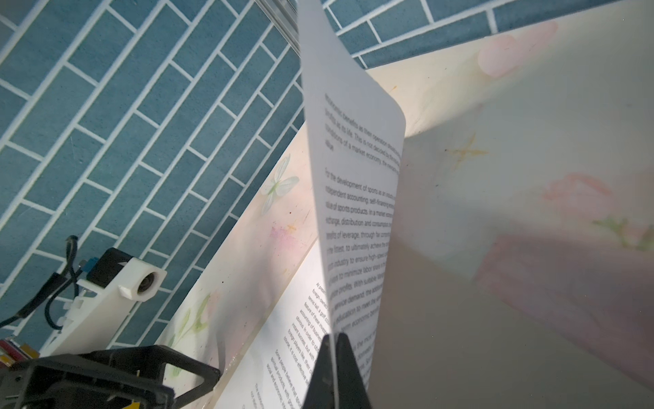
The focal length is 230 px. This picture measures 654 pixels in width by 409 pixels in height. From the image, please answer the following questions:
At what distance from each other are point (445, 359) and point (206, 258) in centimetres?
48.7

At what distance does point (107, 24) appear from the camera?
1.050 feet

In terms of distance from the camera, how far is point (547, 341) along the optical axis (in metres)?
0.099

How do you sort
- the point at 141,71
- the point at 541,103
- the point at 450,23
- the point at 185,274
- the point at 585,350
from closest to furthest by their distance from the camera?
the point at 585,350 → the point at 541,103 → the point at 450,23 → the point at 141,71 → the point at 185,274

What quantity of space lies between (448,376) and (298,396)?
0.361 ft

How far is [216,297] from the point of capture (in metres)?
0.337

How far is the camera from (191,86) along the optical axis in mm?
385

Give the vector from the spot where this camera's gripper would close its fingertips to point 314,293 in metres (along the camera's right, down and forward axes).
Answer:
(-0.014, 0.018, 0.112)

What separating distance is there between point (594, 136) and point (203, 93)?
47.9 cm

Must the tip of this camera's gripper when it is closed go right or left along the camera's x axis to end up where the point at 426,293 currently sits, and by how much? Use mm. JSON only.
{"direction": "right", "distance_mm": 59}

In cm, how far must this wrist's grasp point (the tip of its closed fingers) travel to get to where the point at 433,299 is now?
7.5

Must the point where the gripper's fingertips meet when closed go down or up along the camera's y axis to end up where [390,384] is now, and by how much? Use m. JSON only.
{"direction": "down", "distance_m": 0.042}

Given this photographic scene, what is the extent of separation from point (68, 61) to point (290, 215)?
1.191ft

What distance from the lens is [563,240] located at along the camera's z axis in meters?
0.112

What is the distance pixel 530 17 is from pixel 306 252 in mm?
296

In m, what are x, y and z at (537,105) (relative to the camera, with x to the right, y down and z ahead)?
(0.137, -0.067, 0.153)

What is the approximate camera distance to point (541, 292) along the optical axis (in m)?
0.108

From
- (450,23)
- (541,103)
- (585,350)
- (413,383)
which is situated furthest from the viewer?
(450,23)

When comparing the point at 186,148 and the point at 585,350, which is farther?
the point at 186,148

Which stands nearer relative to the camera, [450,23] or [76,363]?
[76,363]

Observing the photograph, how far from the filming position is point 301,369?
0.177 m

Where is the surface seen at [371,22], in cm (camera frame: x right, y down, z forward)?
(5.6, -25.3, 32.5)

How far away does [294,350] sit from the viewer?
191mm

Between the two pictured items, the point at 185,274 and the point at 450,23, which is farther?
the point at 185,274

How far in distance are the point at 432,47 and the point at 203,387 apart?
45.1 cm

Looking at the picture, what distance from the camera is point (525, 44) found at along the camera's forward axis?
0.183 meters

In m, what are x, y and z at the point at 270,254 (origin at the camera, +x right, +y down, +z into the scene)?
(-0.077, 0.050, 0.291)
